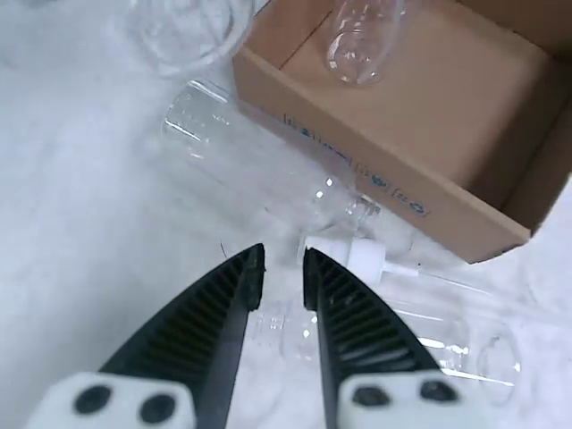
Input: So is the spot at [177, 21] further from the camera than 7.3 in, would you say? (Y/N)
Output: Y
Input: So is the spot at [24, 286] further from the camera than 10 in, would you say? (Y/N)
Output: N
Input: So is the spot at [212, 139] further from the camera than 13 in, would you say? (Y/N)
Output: N
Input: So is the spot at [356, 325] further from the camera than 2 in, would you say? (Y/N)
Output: Y
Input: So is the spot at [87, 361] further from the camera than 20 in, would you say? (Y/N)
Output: N
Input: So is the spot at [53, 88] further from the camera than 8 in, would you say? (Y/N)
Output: Y
